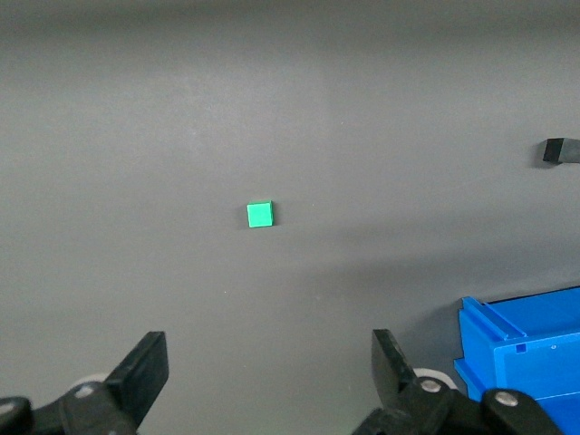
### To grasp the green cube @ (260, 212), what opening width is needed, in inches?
I'd put it at 1.4 in.

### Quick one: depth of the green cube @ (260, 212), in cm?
Roughly 54.4 cm.

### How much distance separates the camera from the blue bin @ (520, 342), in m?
About 0.450 m from the camera.

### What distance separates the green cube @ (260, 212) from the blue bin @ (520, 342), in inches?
Approximately 15.6 in.

